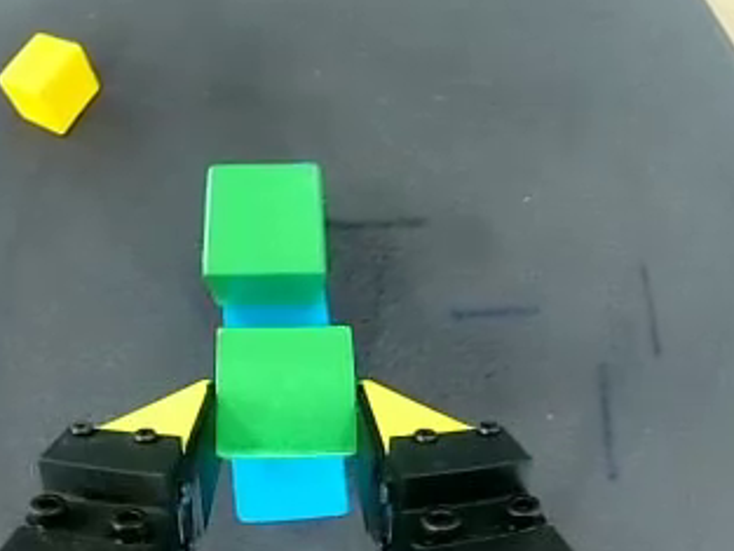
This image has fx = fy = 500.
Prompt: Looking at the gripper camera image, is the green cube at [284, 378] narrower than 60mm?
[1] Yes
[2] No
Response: 1

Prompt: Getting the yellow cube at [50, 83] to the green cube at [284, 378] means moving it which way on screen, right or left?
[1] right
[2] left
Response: 1

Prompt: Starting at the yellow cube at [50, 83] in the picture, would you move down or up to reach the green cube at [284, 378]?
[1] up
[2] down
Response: 2

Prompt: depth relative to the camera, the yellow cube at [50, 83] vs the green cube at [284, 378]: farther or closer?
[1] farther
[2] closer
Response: 1

